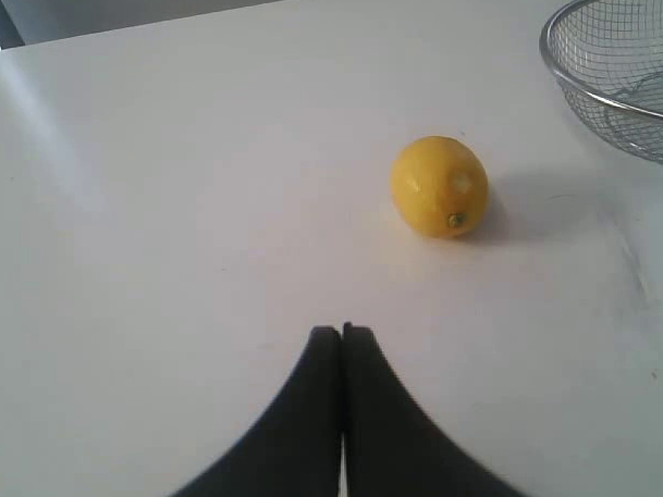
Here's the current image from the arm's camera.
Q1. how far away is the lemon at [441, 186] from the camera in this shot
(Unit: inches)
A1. 11.1

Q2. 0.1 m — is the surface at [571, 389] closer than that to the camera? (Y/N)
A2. N

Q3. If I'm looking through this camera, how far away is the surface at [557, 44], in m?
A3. 0.359

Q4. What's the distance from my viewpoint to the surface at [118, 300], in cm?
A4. 31.3

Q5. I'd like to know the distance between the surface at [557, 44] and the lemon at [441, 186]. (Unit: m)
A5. 0.162

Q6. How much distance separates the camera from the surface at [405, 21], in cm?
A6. 54.8

